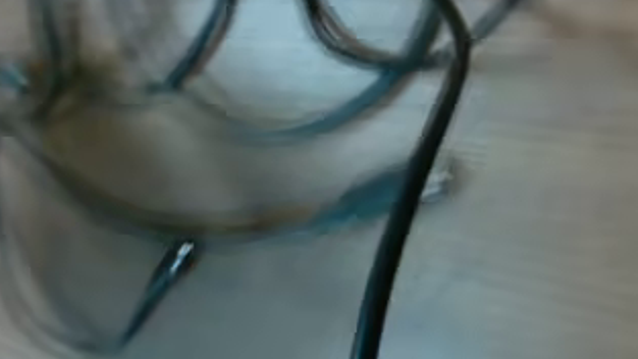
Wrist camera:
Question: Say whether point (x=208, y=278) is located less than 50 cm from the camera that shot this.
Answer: yes

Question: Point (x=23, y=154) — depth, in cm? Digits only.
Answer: 28.7

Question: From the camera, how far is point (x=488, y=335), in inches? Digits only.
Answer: 7.0

